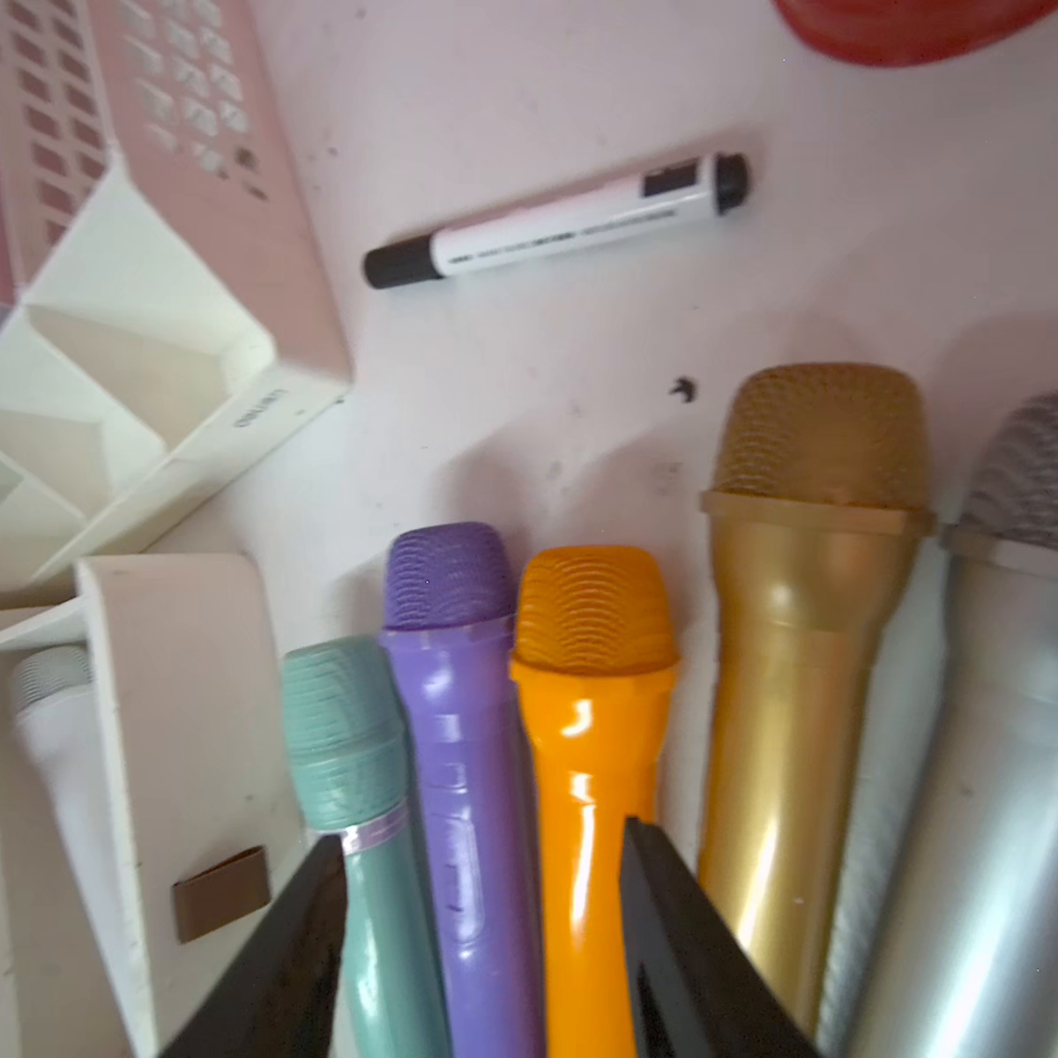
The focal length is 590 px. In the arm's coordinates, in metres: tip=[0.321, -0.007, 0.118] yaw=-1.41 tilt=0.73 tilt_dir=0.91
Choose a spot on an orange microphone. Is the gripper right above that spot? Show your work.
Orange microphone: pixel (594, 659)
Where the gripper would land: (631, 745)
Offset right in the picture ≈ -0.008 m
Offset up in the picture ≈ 0.022 m
Picture right, in the arm's axes = (cos(yaw), sin(yaw)) = (cos(-1.41), sin(-1.41)) = (0.160, -0.987)
Picture up, in the arm's axes = (-sin(yaw), cos(yaw)) = (0.987, 0.160)
Move = offset right * picture right + offset up * picture up = -0.008 * (0.160, -0.987) + 0.022 * (0.987, 0.160) = (0.020, 0.011) m
Target = tip + move = (0.321, -0.007) + (0.020, 0.011) = (0.341, 0.004) m
Length of the move = sqrt(0.020^2 + 0.011^2) = 0.023 m
Lined up (within 0.02 m)? 0.023 >= 0.02, so no
